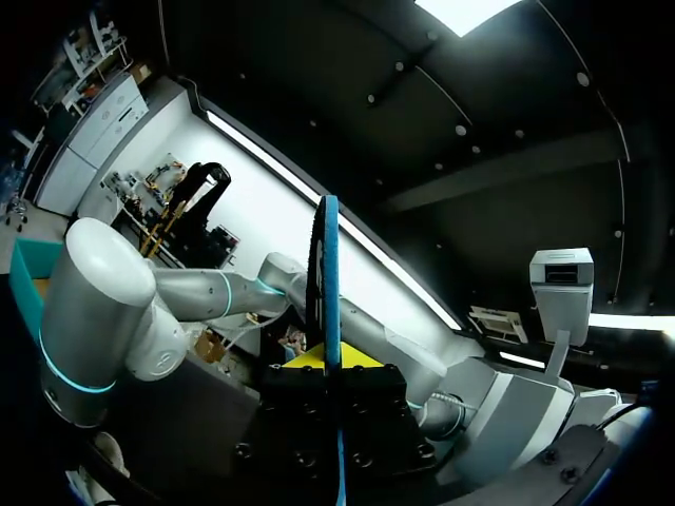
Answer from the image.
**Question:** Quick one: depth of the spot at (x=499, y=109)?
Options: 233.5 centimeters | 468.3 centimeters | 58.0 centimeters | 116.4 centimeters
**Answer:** 116.4 centimeters

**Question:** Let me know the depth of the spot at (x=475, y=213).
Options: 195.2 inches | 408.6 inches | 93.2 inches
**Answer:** 93.2 inches

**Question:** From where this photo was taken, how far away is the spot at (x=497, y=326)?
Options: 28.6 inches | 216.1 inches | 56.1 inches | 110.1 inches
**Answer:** 110.1 inches

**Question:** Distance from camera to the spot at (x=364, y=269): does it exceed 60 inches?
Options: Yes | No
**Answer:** Yes

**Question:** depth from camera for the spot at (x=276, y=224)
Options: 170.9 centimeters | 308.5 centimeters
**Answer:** 308.5 centimeters

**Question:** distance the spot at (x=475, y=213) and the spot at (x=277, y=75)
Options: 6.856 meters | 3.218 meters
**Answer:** 3.218 meters

